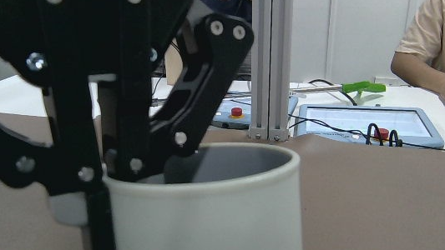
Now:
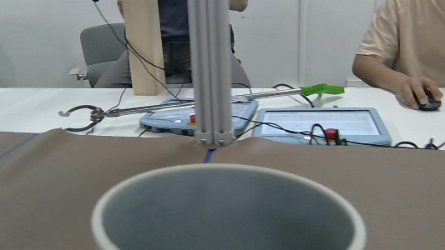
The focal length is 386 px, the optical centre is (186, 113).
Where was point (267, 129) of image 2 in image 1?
[312, 126]
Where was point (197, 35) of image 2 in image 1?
[260, 29]
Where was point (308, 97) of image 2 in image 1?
[349, 94]
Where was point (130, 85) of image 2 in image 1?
[164, 75]
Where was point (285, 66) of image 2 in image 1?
[312, 60]
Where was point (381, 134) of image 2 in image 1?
[433, 136]
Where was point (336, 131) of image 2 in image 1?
[394, 132]
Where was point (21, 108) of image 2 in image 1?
hidden
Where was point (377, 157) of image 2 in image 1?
[442, 160]
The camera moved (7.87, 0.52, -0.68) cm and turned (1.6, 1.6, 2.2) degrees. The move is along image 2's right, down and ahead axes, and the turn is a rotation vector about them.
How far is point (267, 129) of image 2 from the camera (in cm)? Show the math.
Same point in image 1: (312, 126)
Lens distortion: small
Without the rotation = (312, 126) rotated by (-1.6, -1.6, -2.2) degrees = (301, 132)
Parallax in x = 301 − 267 = 34 px
Pixels from centre = 301 − 186 = 115 px
Depth = (focal length × move right − pixels from centre × move ahead) ÷ parallax = (386 × 7.87 − 115 × (-0.68)) ÷ 34 = (3037.82 − (-78.2)) ÷ 34 = 3116.02 ÷ 34 = 91.6 cm
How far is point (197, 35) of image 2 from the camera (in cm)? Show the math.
Same point in image 1: (260, 29)
Lens distortion: small
Without the rotation = (260, 29) rotated by (-1.6, -1.6, -2.2) degrees = (245, 38)
Parallax in x = 245 − 197 = 48 px
Pixels from centre = 245 − 186 = 59 px
Depth = (focal length × move right − pixels from centre × move ahead) ÷ parallax = (386 × 7.87 − 59 × (-0.68)) ÷ 48 = (3037.82 − (-40.12)) ÷ 48 = 3077.94 ÷ 48 = 64.1 cm
